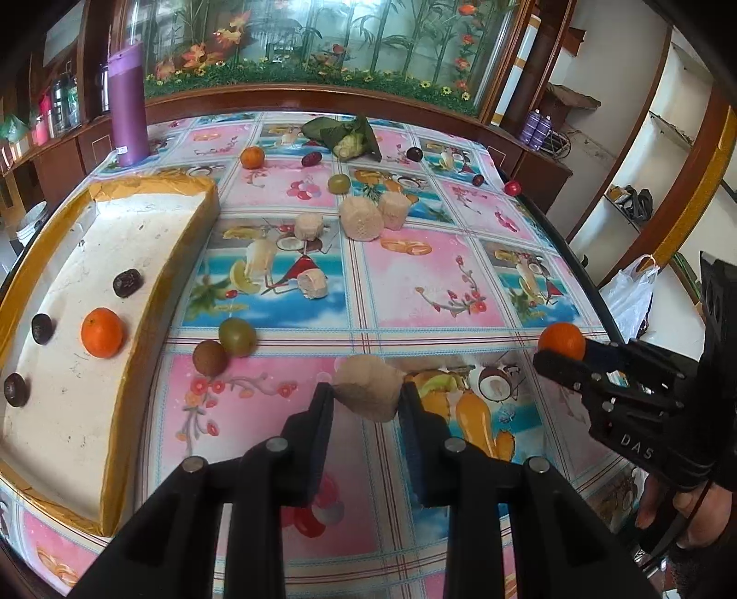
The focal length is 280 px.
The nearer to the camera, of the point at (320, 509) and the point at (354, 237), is the point at (320, 509).
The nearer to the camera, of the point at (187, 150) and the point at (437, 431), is the point at (437, 431).
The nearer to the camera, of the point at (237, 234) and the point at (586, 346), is the point at (586, 346).
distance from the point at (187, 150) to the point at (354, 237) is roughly 0.35 meters
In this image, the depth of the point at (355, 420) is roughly 0.16 meters.
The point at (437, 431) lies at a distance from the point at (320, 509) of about 0.09 meters.
